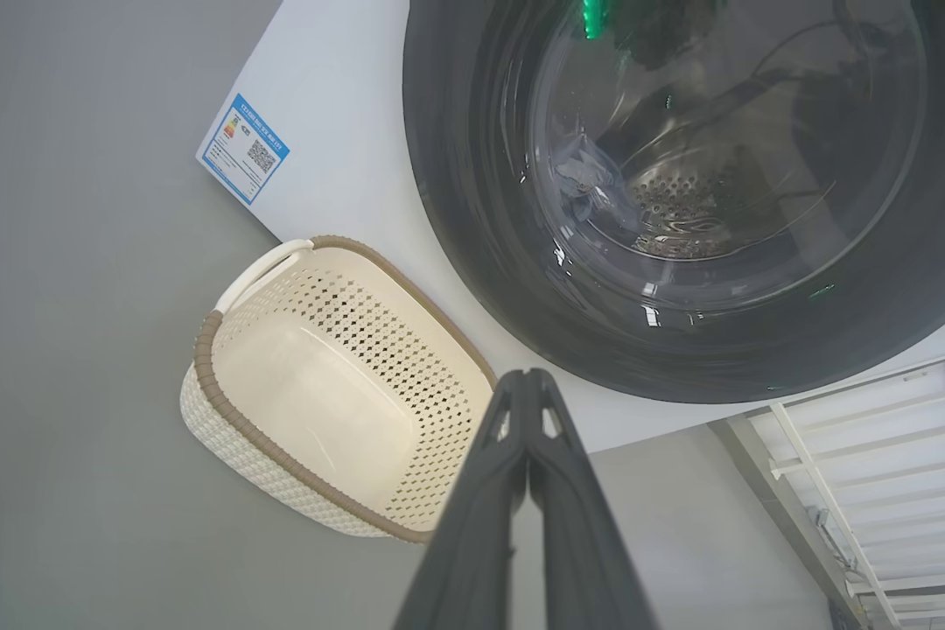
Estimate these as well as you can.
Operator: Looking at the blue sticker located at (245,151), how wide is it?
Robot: I'd estimate 2.7 inches.
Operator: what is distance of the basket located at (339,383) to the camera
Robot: The depth is 20.1 inches.
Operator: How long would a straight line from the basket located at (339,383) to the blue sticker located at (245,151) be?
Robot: approx 10.7 inches
